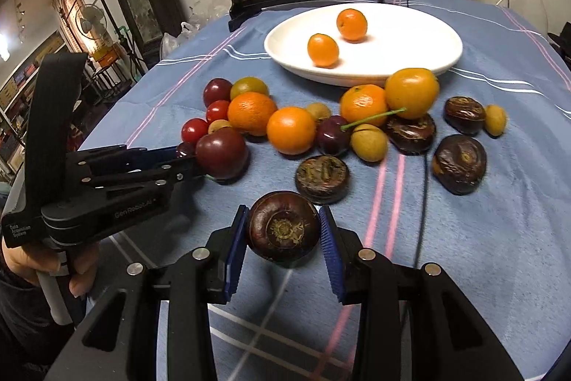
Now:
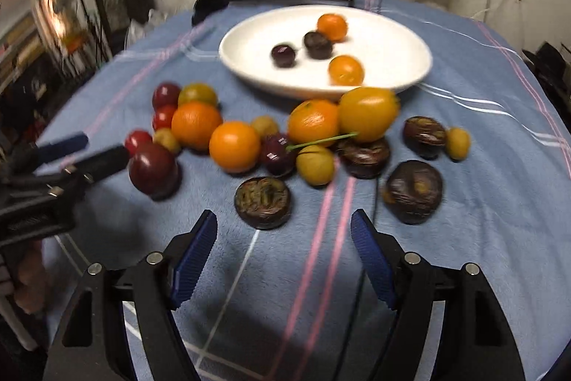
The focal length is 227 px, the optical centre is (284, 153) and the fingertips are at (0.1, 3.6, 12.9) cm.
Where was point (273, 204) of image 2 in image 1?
[333, 178]
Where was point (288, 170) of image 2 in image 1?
[342, 149]
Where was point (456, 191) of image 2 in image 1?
[498, 163]
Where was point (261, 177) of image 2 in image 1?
[319, 156]
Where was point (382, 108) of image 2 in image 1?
[426, 85]
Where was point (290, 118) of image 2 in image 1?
[341, 102]
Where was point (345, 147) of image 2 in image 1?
[394, 125]
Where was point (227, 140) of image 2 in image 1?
[284, 124]
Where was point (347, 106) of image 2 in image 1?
[393, 87]
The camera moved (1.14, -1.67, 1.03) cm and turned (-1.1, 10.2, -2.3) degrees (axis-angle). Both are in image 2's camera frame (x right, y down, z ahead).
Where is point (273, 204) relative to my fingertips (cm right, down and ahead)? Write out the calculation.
In image 1: (333, 178)
Lens distortion: small
With the camera's turn undone = (333, 178) rotated by (1.1, -10.2, 2.3) degrees = (291, 174)
Disparity in y = 174 − 204 = -30 px
Pixels from centre = 174 − 153 = 21 px
Depth = (focal length × move down − pixels from centre × move ahead) ÷ disparity = (227 × (-1.67) − 21 × 1.03) ÷ (-30) = (-379.09 − 21.63) ÷ (-30) = -400.72 ÷ (-30) = 13.4 cm
Right of the camera = (x − centre x) × depth ÷ focal length = (273 − 284) × 13.4 ÷ 227 = -0.6 cm
Down from the camera = (y − centre y) × depth ÷ focal length = (204 − 153) × 13.4 ÷ 227 = 3.0 cm
Offset = (right, down, depth) − fingertips = (-0.6, 3.0, 13.4) − (0.1, 3.6, 12.9) = (-0.7, -0.6, 0.5) cm
Between the fingers? maybe
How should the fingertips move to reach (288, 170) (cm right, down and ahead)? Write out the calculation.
In image 1: (342, 149)
Lens distortion: small
With the camera's turn undone = (342, 149) rotated by (1.1, -10.2, 2.3) degrees = (301, 146)
Disparity in y = 146 − 170 = -24 px
Pixels from centre = 146 − 153 = -7 px
Depth = (focal length × move down − pixels from centre × move ahead) ÷ disparity = (227 × (-1.67) − (-7) × 1.03) ÷ (-24) = (-379.09 − (-7.21)) ÷ (-24) = -371.88 ÷ (-24) = 15.5 cm
Right of the camera = (x − centre x) × depth ÷ focal length = (288 − 284) × 15.5 ÷ 227 = 0.3 cm
Down from the camera = (y − centre y) × depth ÷ focal length = (170 − 153) × 15.5 ÷ 227 = 1.2 cm
Offset = (right, down, depth) − fingertips = (0.3, 1.2, 15.5) − (0.1, 3.6, 12.9) = (0.2, -2.4, 2.6) cm
Between the fingers? no
